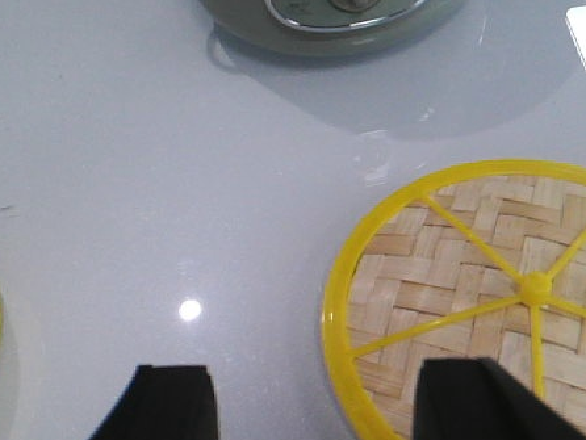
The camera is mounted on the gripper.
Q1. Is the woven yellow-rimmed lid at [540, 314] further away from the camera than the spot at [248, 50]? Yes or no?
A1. no

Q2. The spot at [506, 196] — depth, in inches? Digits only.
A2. 15.3

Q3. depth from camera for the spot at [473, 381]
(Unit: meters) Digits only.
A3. 0.099

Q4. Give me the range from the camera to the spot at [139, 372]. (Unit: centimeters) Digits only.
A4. 10.1

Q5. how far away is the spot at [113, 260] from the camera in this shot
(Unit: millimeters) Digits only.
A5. 432

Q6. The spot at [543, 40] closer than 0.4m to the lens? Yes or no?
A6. no

